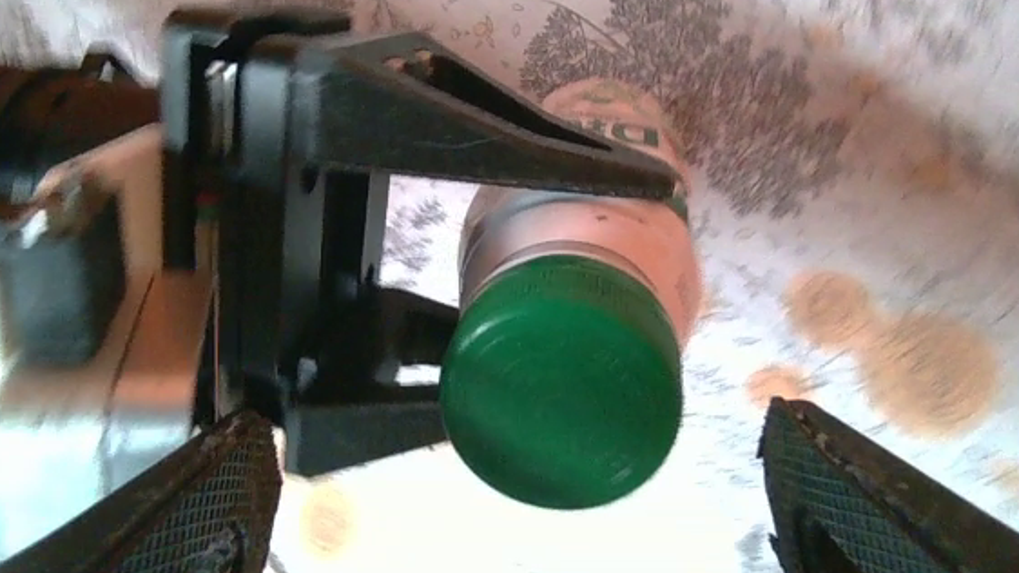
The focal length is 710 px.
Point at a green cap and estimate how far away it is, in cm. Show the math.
Location: (561, 369)
Opposite edges: (561, 256), (561, 508)
Span in the image = 508 - 256 = 252 px
Real span: about 4.1 cm
Distance = focal length * real span / span in the image = 710 * 4.1 / 252 = 11.6 cm
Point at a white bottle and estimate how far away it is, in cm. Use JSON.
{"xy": [581, 283], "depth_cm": 11.2}
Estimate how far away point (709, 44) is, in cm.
32.3
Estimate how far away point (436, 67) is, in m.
0.169
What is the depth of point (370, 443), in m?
0.155
